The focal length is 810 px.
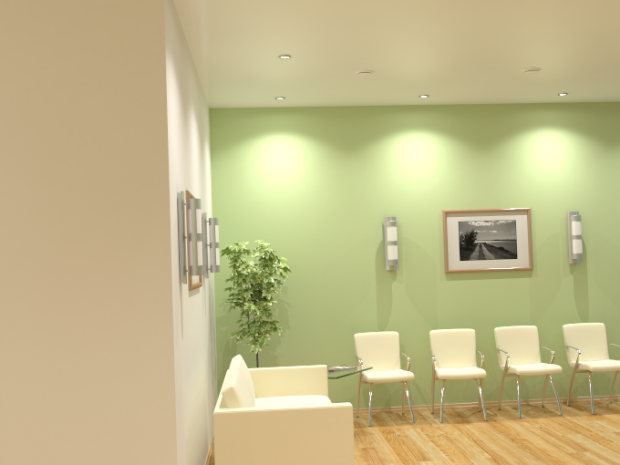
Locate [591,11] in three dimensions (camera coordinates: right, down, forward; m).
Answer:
(1.98, -1.56, 5.65)

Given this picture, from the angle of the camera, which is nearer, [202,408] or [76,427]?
[76,427]

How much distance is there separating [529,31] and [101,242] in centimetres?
360

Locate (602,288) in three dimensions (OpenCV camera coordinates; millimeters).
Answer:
(3279, 629, 8960)

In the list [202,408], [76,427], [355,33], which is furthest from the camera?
[202,408]

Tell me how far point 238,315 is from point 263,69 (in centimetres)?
283

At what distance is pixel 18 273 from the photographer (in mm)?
4570

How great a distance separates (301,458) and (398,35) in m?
3.19

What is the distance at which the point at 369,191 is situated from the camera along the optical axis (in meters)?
8.85

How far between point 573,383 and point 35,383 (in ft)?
20.6

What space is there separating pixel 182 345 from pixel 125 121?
1.44 metres

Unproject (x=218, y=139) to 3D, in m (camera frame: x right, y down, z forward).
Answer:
(-0.99, -1.01, 8.77)

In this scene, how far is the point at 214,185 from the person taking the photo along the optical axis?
875cm

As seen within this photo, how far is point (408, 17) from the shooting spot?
570 cm

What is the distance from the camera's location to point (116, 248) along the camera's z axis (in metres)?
4.61

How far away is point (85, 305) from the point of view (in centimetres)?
458

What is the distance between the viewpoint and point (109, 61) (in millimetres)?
4649

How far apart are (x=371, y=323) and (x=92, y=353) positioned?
462 centimetres

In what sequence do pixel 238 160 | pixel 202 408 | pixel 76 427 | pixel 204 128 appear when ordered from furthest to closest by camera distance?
pixel 238 160, pixel 204 128, pixel 202 408, pixel 76 427

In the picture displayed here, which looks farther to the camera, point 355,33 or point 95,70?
point 355,33

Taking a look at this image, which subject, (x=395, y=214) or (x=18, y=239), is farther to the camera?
(x=395, y=214)

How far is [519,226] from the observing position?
29.3ft

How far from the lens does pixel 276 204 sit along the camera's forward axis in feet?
28.8
